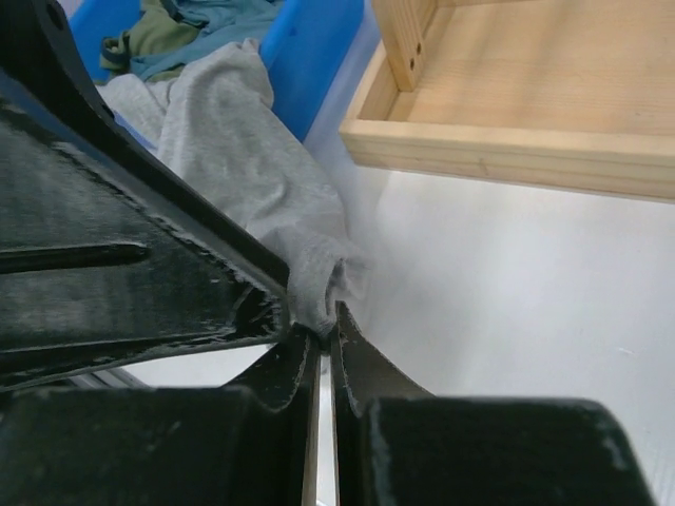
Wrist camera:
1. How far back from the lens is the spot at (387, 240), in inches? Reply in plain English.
The spot at (387, 240) is at a depth of 14 inches.
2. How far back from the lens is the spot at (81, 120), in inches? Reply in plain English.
The spot at (81, 120) is at a depth of 4 inches.
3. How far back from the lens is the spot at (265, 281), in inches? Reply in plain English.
The spot at (265, 281) is at a depth of 4 inches.
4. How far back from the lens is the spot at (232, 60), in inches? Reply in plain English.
The spot at (232, 60) is at a depth of 13 inches.
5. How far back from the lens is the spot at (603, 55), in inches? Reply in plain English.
The spot at (603, 55) is at a depth of 14 inches.
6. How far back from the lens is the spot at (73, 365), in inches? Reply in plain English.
The spot at (73, 365) is at a depth of 3 inches.
